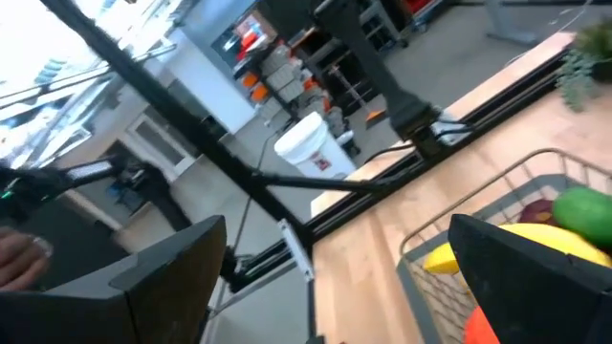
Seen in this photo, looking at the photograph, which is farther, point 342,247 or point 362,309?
point 342,247

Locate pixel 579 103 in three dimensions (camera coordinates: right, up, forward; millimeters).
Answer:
(472, 121, 530)

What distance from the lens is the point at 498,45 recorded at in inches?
98.08

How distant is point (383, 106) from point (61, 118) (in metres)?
4.518

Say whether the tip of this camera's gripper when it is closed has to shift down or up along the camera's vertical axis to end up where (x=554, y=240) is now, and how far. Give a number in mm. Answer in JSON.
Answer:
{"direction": "down", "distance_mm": 46}

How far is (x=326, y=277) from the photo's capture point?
2.143 ft

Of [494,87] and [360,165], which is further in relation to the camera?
[360,165]

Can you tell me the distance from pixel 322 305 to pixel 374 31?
4121 mm

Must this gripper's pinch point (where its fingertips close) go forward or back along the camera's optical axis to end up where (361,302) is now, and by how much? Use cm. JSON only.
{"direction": "forward", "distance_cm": 43.6}

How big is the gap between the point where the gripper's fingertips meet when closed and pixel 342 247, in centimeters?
59.9

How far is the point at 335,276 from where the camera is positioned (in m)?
0.638

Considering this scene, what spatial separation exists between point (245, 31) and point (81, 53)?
222.6cm

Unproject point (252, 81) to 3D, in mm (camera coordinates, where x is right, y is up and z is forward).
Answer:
(-447, 759, 2546)

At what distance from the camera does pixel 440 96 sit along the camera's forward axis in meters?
2.534

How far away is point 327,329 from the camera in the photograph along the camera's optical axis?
1.818 ft

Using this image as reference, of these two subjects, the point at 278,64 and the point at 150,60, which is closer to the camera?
the point at 278,64

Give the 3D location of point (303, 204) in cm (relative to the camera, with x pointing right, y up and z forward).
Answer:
(-3.2, -26.9, 276.1)

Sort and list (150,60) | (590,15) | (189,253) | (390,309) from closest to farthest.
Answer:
(189,253) → (390,309) → (590,15) → (150,60)

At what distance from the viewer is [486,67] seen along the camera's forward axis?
7.826ft

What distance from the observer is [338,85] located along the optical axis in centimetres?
369.7

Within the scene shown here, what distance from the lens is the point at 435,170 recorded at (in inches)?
26.09

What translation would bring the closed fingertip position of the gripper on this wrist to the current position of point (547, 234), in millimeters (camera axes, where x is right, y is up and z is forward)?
(230, -42, 197)

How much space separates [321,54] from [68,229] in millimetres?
3341

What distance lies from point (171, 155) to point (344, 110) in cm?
317.5

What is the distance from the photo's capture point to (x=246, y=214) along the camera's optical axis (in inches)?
140.33

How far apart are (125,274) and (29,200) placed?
1.506 feet

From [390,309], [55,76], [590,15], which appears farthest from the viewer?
[55,76]
